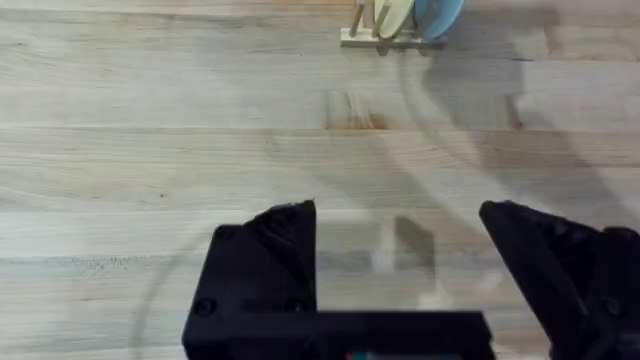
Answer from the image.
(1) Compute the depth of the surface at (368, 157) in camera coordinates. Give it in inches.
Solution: 16.3 inches.
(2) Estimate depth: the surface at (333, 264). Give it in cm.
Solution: 39.3 centimetres.
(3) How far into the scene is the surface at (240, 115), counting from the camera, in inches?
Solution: 16.2 inches.
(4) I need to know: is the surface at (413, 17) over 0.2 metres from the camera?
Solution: Yep.
